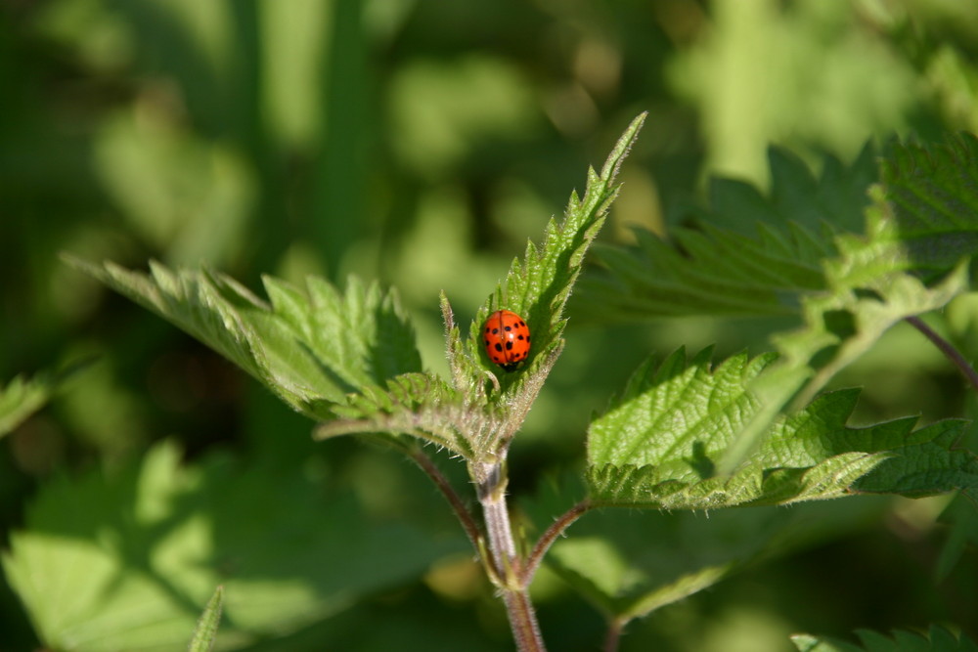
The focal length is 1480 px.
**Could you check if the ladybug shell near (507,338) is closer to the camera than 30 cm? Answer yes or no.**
Yes

